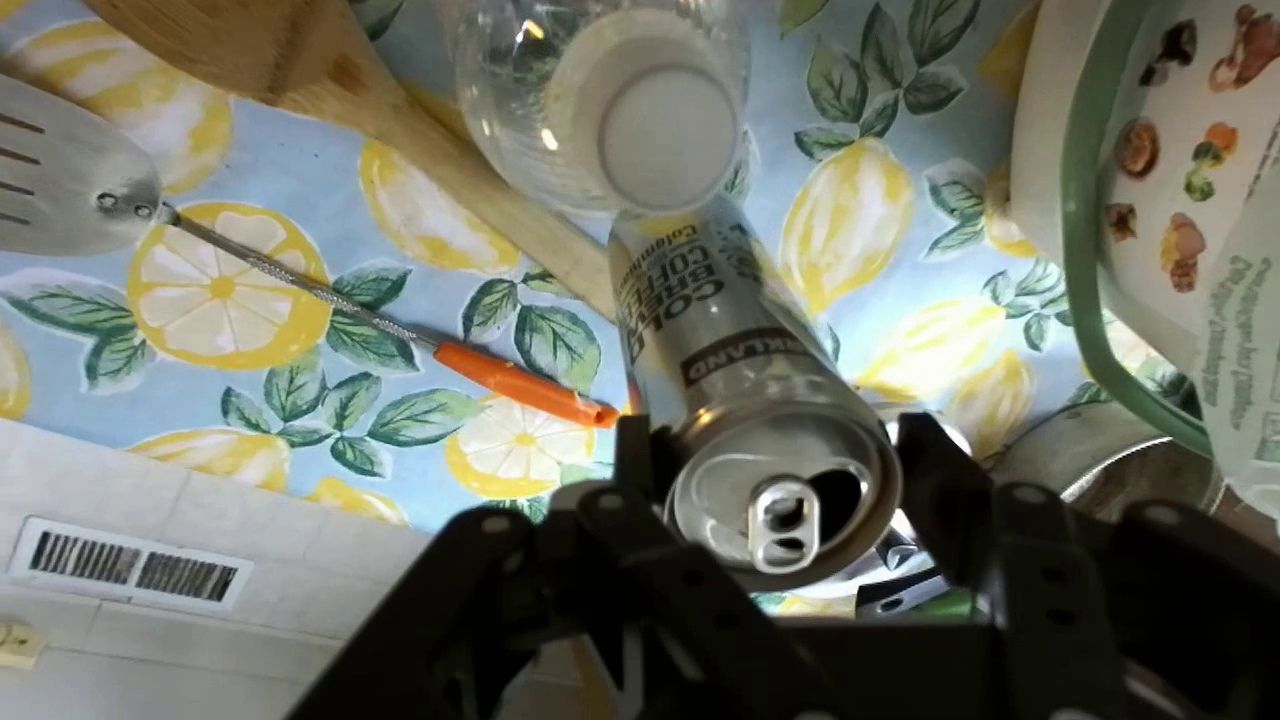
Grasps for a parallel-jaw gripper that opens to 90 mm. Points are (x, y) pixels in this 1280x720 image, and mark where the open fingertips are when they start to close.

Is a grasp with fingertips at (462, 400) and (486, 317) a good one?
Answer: Yes

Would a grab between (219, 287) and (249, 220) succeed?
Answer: No

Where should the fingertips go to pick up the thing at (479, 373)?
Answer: [[422, 370], [457, 316]]

